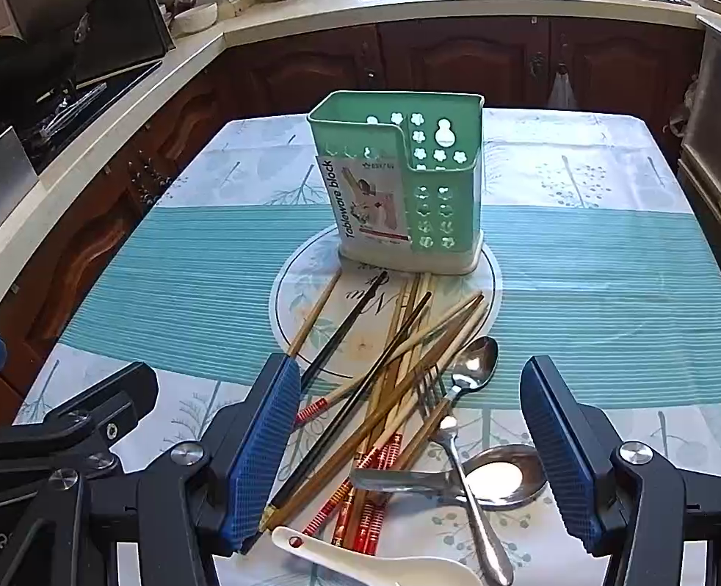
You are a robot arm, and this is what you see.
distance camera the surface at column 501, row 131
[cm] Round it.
63 cm
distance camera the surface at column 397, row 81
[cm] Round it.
106 cm
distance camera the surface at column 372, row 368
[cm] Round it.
40 cm
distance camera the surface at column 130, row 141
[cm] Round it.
75 cm
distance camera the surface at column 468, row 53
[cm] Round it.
96 cm
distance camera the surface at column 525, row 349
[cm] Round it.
38 cm
